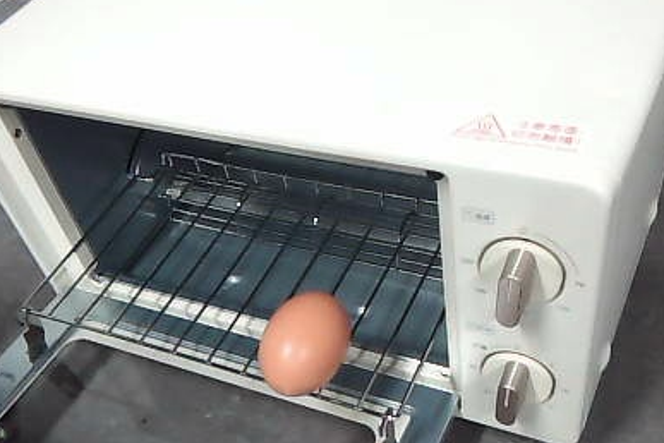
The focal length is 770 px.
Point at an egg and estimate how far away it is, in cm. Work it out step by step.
Pixel: (306, 339)
Opposite edges: (268, 324), (341, 361)
Size in pixels = sqrt((341 - 268)^2 + (361 - 324)^2) = 82 px
Physical size: about 4.4 cm
Depth = focal length * physical size / size in pixels = 770 * 4.4 / 82 = 41.3 cm
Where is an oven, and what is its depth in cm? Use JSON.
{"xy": [237, 119], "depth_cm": 34.7}
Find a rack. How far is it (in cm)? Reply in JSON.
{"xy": [199, 244], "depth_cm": 58.3}
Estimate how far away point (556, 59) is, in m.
0.340
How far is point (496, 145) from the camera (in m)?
0.307
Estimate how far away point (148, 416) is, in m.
0.509
